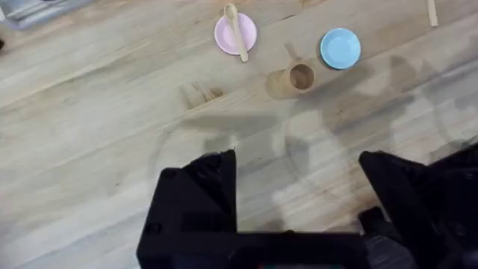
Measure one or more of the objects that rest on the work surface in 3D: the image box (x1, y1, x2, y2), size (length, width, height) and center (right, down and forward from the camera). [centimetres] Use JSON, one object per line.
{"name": "wooden cup", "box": [266, 60, 317, 99], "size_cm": [8.0, 5.8, 5.7], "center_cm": [9.4, -9.7, 49.8]}

